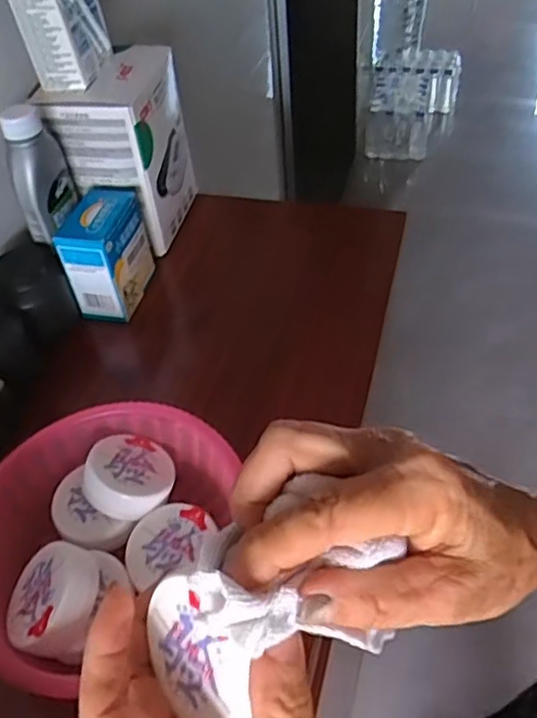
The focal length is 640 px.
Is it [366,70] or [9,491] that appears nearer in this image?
[9,491]

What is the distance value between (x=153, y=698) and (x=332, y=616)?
0.084m

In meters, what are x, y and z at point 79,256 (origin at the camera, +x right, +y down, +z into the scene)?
(-0.152, -0.083, 0.505)

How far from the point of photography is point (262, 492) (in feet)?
0.791

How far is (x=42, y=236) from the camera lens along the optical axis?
528 millimetres

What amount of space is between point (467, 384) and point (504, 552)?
1.571 m

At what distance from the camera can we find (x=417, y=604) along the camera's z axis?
22.5 cm

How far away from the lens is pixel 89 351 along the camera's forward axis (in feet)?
1.932

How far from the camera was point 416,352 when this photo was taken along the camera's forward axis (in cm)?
175.2

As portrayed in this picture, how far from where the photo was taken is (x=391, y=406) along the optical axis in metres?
1.771

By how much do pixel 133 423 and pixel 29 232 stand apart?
20.6 centimetres

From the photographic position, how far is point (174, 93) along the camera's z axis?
0.588 m

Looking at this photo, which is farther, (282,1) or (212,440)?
(282,1)

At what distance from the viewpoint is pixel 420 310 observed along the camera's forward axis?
5.862 feet

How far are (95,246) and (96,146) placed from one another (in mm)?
96

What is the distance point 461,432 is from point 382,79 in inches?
51.04

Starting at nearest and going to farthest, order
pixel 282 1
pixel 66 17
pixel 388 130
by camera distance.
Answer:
pixel 66 17
pixel 282 1
pixel 388 130

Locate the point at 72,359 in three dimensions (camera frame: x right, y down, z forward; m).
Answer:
(-0.180, 0.000, 0.585)

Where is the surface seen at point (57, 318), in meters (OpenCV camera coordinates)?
(-0.181, -0.035, 0.542)

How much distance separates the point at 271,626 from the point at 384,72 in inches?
93.42

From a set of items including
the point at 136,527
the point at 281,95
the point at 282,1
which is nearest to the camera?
the point at 136,527

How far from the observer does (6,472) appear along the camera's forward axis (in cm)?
41.5
